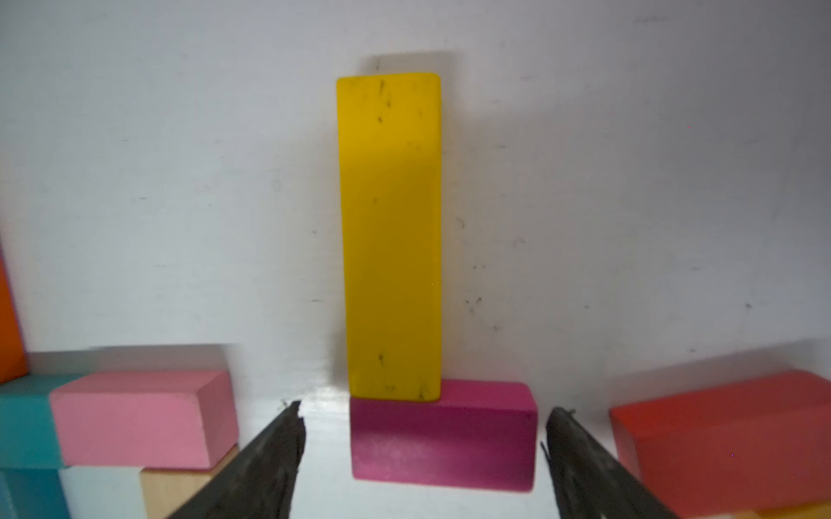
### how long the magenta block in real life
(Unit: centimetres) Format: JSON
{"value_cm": 6.1}

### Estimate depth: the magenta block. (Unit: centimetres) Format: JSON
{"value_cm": 9.6}

